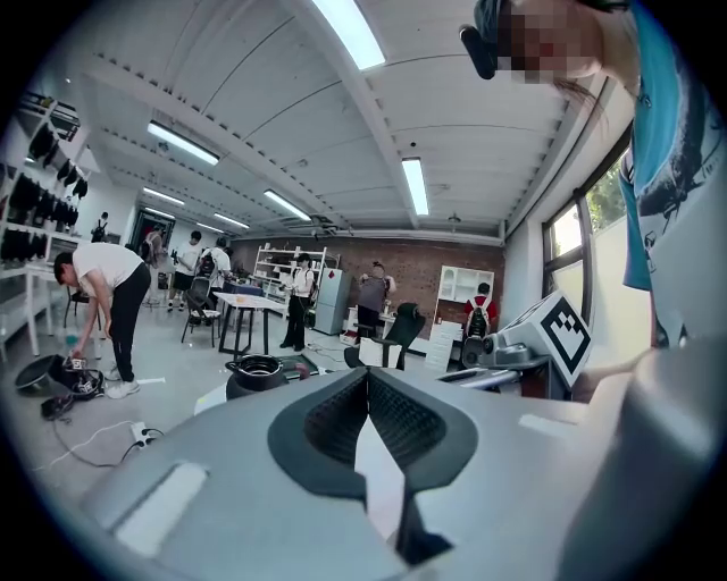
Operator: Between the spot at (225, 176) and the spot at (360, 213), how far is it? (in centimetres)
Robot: 299.1 centimetres.
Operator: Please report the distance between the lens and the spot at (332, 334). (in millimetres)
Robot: 3723 millimetres.
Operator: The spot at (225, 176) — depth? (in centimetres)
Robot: 249.0 centimetres.
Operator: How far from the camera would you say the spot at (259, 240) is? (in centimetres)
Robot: 539.9 centimetres.
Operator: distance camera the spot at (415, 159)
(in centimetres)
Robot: 151.8 centimetres.
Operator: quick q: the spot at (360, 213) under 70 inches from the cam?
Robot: No.
